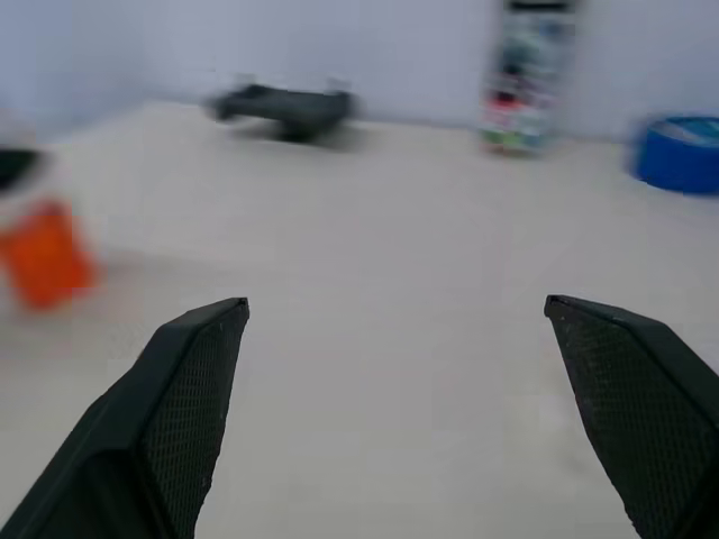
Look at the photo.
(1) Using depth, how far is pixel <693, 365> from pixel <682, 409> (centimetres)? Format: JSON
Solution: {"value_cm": 0.8}
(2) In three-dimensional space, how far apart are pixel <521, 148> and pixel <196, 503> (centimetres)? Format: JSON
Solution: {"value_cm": 54.6}
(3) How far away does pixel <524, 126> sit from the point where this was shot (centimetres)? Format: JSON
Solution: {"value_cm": 51.7}
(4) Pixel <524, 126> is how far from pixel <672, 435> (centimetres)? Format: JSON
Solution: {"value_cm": 51.5}
